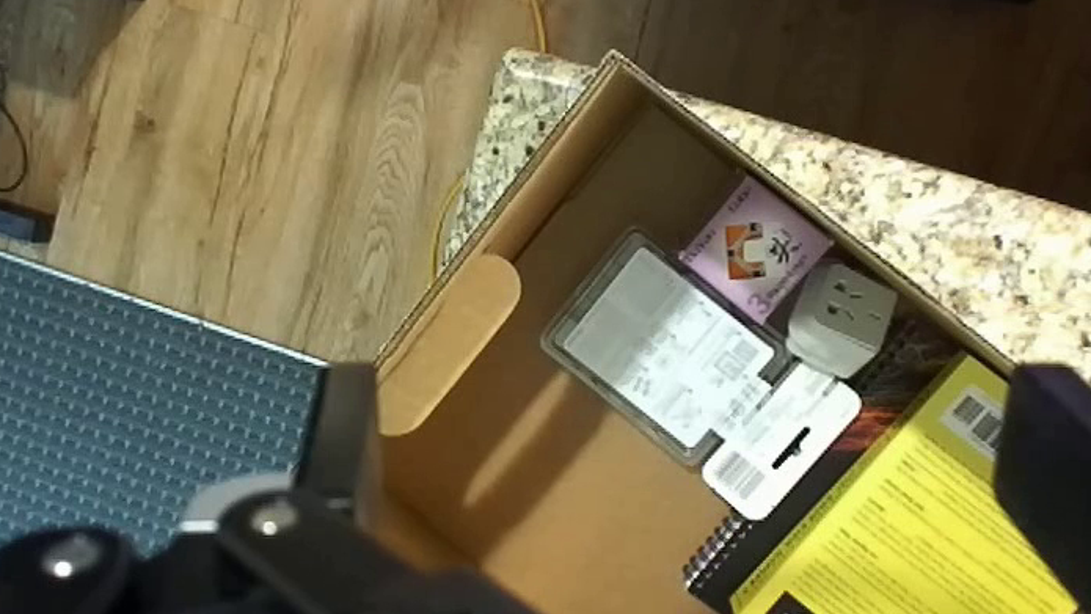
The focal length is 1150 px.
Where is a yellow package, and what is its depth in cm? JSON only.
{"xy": [908, 534], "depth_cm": 67.0}
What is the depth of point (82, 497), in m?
1.67
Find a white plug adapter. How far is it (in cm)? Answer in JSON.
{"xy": [842, 317], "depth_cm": 65.2}
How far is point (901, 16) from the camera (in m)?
1.48
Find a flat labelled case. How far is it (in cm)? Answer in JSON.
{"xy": [655, 341], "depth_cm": 70.1}
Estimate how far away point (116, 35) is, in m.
1.70
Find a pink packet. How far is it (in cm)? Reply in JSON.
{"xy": [754, 247], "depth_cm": 64.3}
